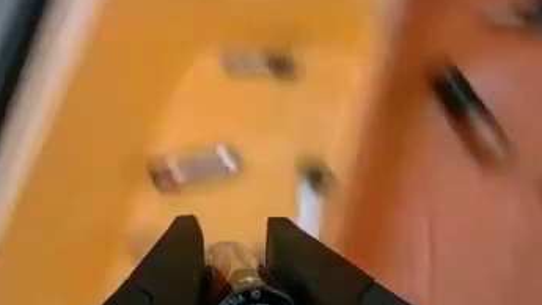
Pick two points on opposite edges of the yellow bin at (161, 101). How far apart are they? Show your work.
Actual size ≈ 12.3 cm
Opposite edges: (67, 90), (294, 191)
Size in the image = √((294 − 67)² + (191 − 90)²) = 248 px
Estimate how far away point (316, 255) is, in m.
0.084
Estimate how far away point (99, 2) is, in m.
0.260
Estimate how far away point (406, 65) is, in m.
0.216
